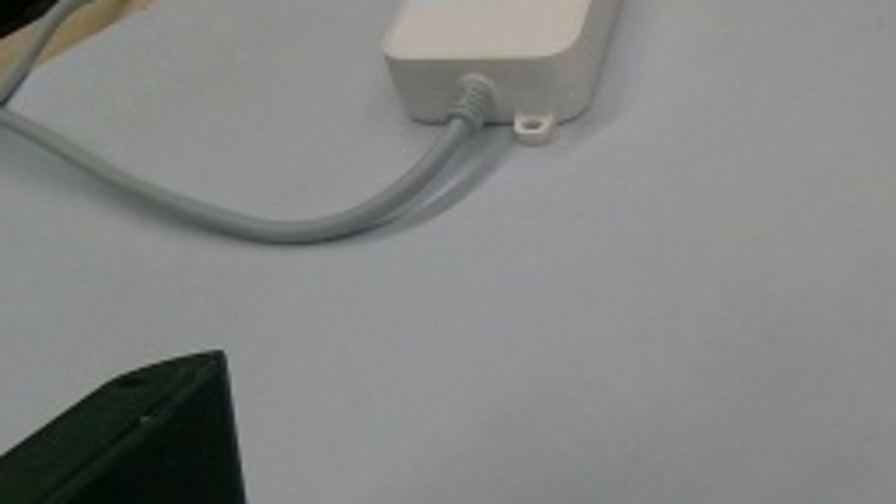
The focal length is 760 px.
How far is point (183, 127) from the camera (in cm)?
30.2
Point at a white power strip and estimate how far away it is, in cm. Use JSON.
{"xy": [509, 12], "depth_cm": 25.5}
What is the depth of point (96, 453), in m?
0.069
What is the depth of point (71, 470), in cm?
6.6
